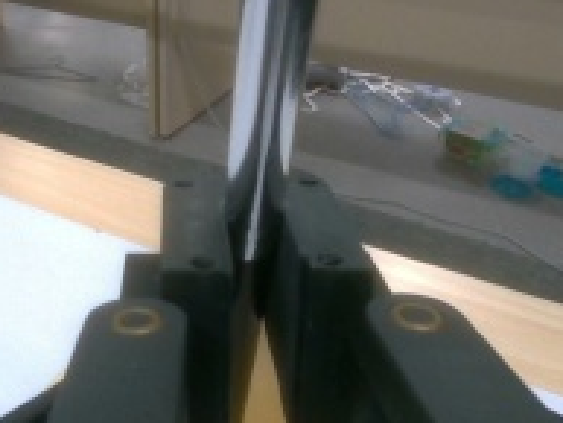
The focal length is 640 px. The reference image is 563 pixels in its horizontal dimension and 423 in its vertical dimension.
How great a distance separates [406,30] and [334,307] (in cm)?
140.7

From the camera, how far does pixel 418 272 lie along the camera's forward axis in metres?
0.39

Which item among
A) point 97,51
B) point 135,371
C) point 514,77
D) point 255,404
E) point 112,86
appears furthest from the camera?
point 97,51

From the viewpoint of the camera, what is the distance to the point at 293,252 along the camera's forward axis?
8.2cm

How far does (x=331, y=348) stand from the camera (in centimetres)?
8.0

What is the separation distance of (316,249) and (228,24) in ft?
5.13

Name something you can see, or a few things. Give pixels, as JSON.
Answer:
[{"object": "makeup brush", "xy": [266, 118]}]

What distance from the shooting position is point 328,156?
1.82 meters

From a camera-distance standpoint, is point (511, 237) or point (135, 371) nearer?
point (135, 371)

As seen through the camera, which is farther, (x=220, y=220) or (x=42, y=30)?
(x=42, y=30)

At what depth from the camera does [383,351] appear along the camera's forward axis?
6.7cm

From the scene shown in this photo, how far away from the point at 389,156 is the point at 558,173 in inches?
16.45

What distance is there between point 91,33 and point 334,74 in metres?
1.04

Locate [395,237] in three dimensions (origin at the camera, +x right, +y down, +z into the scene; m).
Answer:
(0.255, 0.058, 1.537)

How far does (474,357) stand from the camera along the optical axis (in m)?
0.07

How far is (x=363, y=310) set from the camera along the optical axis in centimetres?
7.3

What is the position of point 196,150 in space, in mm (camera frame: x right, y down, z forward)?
(-245, -175, 1793)

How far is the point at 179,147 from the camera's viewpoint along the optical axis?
179.5 centimetres
